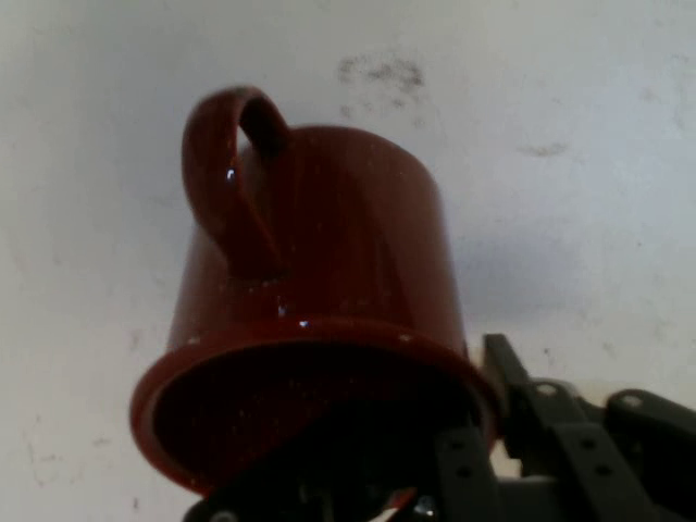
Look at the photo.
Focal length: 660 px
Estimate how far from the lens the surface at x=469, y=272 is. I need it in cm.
26
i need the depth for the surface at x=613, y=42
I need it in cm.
25
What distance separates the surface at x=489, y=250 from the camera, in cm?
26
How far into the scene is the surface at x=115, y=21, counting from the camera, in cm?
30
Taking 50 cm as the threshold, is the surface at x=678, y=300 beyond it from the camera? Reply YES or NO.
NO
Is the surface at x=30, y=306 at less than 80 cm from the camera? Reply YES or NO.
YES
